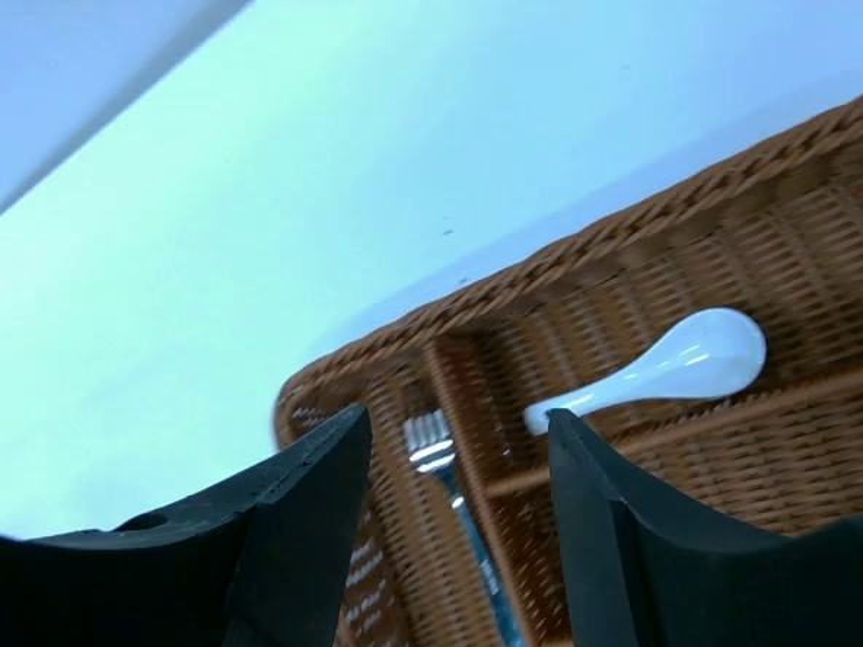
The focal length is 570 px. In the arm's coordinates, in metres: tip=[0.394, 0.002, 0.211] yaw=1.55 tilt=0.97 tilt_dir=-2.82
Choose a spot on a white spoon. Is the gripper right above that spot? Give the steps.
White spoon: at (710, 356)
Where the gripper would land: (615, 387)
Error right in the image ≈ 0.049 m
Error up in the image ≈ 0.017 m
Image right, in the arm's axes = (cos(yaw), sin(yaw)) = (cos(1.55), sin(1.55)) = (0.021, 1.000)
Image up, in the arm's axes = (-sin(yaw), cos(yaw)) = (-1.000, 0.021)
Move = error right × image right + error up × image up = 0.049 × (0.021, 1.000) + 0.017 × (-1.000, 0.021) = (-0.016, 0.049) m
New position = tip + move = (0.394, 0.002) + (-0.016, 0.049) = (0.378, 0.051) m
Length of the move = √((-0.016)² + 0.049²) = 0.052 m
Lined up (within 0.02 m)? 0.052 ≥ 0.02, so no
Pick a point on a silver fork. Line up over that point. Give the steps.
Silver fork: at (432, 455)
Where the gripper would land: (615, 387)
Error right in the image ≈ -0.109 m
Error up in the image ≈ -0.043 m
Image right, in the arm's axes = (cos(yaw), sin(yaw)) = (cos(1.55), sin(1.55)) = (0.021, 1.000)
Image up, in the arm's axes = (-sin(yaw), cos(yaw)) = (-1.000, 0.021)
Move = error right × image right + error up × image up = -0.109 × (0.021, 1.000) + (-0.043) × (-1.000, 0.021) = (0.041, -0.110) m
New position = tip + move = (0.394, 0.002) + (0.041, -0.110) = (0.435, -0.108) m
Length of the move = √(0.041² + (-0.110)²) = 0.117 m
Lined up already (within 0.02 m)? 0.117 ≥ 0.02, so no
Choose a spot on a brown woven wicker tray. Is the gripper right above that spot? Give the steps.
Brown woven wicker tray: at (805, 232)
Where the gripper would land: (615, 387)
Error right in the image ≈ 0.091 m
Error up in the image ≈ 0.079 m
Image right, in the arm's axes = (cos(yaw), sin(yaw)) = (cos(1.55), sin(1.55)) = (0.021, 1.000)
Image up, in the arm's axes = (-sin(yaw), cos(yaw)) = (-1.000, 0.021)
Move = error right × image right + error up × image up = 0.091 × (0.021, 1.000) + 0.079 × (-1.000, 0.021) = (-0.077, 0.093) m
New position = tip + move = (0.394, 0.002) + (-0.077, 0.093) = (0.317, 0.095) m
Length of the move = √((-0.077)² + 0.093²) = 0.121 m
Lined up (within 0.02 m)? 0.121 ≥ 0.02, so no
